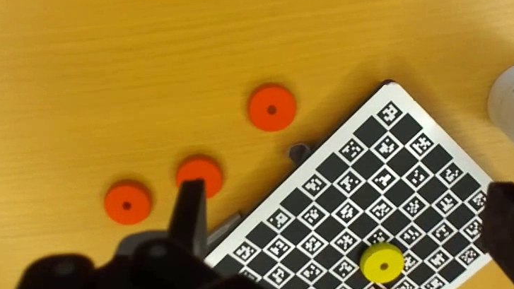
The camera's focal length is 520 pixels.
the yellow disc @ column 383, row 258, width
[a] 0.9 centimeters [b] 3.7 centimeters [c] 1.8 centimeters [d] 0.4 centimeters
b

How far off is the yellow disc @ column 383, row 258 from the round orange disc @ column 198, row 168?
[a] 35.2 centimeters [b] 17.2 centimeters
b

